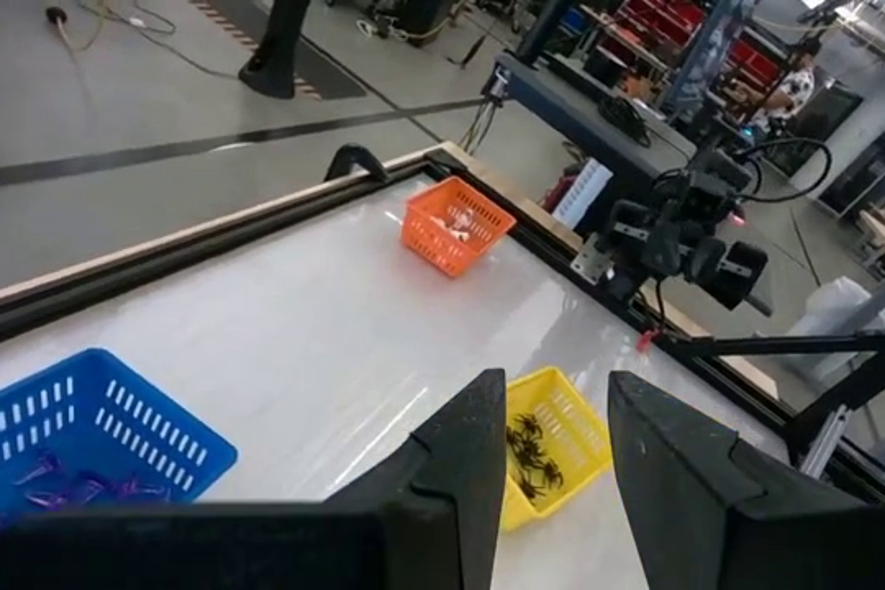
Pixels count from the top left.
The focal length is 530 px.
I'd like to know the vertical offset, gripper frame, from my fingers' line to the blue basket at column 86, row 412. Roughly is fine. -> Down 0.12 meters.
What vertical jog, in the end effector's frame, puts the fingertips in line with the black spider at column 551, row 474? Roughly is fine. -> Down 0.28 meters.
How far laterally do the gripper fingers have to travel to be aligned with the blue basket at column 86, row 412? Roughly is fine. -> Left 0.28 meters.
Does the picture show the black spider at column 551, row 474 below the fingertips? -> Yes.
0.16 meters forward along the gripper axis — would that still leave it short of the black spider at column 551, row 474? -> Yes.
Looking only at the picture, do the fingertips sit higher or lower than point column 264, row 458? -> Higher.
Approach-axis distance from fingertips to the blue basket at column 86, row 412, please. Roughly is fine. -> 0.19 meters.
